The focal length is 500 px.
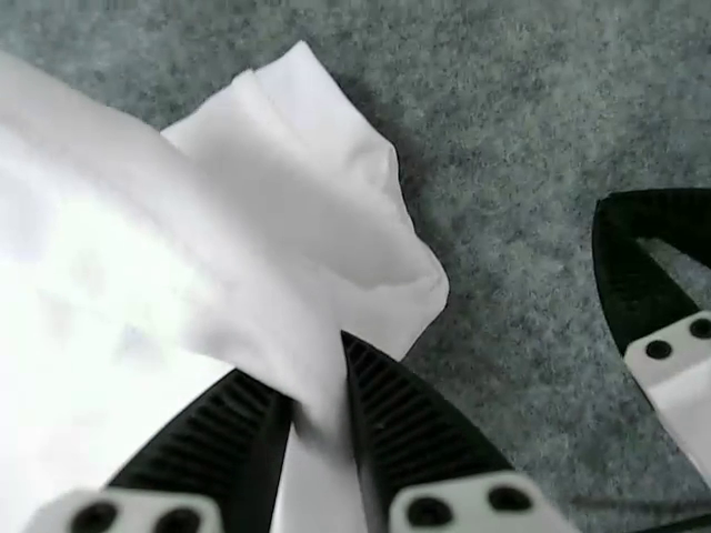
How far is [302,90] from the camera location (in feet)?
0.551

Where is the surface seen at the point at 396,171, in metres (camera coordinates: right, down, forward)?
(0.018, -0.030, 0.166)

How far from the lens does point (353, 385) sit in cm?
10.0

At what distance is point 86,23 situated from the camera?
0.180 m

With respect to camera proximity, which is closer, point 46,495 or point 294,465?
point 294,465

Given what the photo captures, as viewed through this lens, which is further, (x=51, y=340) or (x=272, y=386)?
(x=51, y=340)

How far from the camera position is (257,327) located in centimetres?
11.2

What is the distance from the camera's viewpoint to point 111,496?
0.225 feet

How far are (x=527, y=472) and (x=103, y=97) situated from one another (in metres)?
0.213

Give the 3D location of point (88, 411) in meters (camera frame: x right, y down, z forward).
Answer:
(-0.083, 0.049, 0.166)

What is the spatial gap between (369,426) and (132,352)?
102 millimetres

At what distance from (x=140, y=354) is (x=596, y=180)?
175 millimetres

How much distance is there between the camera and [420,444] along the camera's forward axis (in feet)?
0.269

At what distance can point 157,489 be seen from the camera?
2.83 inches

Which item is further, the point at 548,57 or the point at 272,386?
the point at 548,57

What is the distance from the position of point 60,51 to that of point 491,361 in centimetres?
19.5

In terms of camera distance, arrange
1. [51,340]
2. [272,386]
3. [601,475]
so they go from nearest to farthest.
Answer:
[272,386] → [51,340] → [601,475]

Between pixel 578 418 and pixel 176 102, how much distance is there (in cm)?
19.5

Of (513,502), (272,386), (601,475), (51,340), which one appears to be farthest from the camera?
(601,475)

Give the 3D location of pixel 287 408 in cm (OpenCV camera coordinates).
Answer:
(-1.1, 3.0, 10.4)

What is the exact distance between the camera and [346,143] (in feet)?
0.536

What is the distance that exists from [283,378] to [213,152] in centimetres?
9.0

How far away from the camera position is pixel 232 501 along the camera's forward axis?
0.072 m
